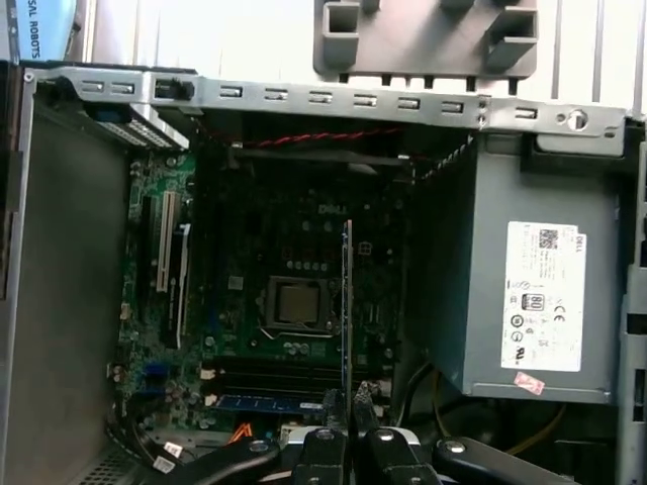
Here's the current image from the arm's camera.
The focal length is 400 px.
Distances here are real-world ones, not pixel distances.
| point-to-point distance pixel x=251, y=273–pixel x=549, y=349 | 23.4 cm |
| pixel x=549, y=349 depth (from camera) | 21.1 cm |
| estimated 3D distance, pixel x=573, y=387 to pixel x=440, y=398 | 16.7 cm |
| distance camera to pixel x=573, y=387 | 21.1 cm |
